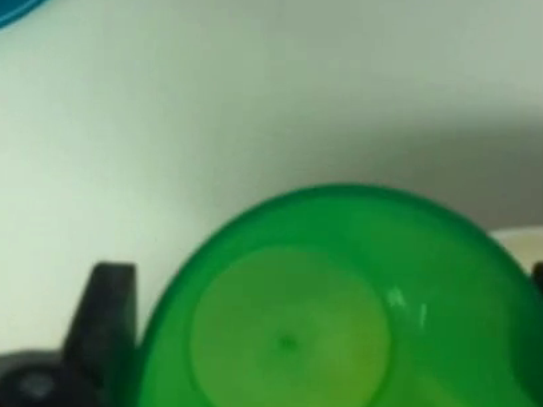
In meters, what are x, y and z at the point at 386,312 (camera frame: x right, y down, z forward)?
(0.019, 0.019, 0.176)

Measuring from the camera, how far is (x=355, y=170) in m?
0.27

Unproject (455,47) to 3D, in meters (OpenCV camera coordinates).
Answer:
(0.047, -0.041, 0.262)

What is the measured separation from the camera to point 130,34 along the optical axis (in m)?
0.25

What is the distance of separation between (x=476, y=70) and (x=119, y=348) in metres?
0.16

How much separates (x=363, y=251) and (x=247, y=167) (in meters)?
0.10

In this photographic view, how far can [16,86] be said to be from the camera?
254 millimetres

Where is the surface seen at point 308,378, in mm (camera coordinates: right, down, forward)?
(6, 31, 174)

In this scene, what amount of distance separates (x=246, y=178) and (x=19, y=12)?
7.4 cm

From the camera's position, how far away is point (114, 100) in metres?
0.26

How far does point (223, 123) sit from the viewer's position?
0.26m

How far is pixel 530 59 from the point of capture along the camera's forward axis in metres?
0.27

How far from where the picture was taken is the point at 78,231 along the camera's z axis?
26.6cm

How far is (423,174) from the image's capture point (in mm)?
270

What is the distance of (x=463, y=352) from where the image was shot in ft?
0.56

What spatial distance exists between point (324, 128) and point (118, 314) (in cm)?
13.4
